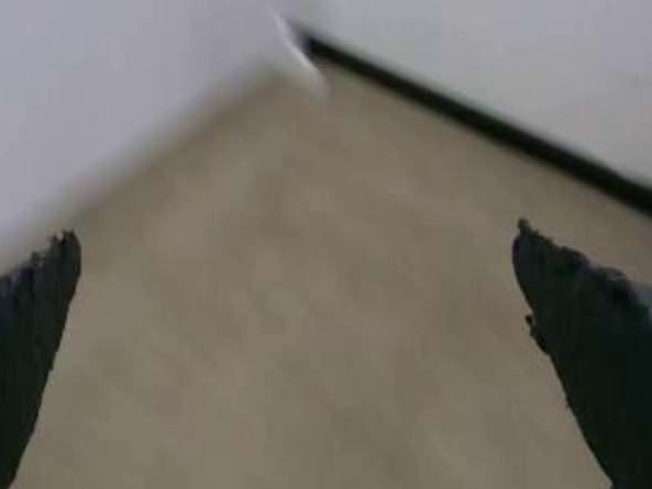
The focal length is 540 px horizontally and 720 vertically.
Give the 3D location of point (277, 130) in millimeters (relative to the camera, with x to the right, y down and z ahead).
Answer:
(-111, -194, 1210)

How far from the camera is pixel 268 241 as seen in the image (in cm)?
98.2

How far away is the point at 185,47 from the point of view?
1.25 metres

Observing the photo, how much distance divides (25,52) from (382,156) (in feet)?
2.39

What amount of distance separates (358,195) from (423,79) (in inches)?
15.40

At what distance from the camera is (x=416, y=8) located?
4.259ft

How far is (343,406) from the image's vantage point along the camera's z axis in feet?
2.61

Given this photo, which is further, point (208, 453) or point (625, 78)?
point (625, 78)

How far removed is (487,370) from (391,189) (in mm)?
361

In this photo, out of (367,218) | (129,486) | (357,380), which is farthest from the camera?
(367,218)

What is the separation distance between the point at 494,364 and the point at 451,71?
2.056 ft

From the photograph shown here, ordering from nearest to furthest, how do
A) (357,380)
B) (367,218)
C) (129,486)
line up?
(129,486), (357,380), (367,218)

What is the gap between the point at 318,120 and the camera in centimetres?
125.3

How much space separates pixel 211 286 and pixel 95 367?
21.8 cm

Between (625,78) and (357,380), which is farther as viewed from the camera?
(625,78)

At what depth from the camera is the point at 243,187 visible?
1073 millimetres

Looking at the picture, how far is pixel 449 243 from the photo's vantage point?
3.448 ft

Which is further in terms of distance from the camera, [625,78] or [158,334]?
[625,78]

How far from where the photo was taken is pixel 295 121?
1.24 meters

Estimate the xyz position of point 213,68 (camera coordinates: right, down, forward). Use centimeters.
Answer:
(-29.0, -34.2, 136.3)

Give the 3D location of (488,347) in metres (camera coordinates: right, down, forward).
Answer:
(0.265, 0.128, 0.914)

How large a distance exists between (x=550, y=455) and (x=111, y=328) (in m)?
0.67

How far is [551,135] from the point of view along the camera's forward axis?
127.9cm
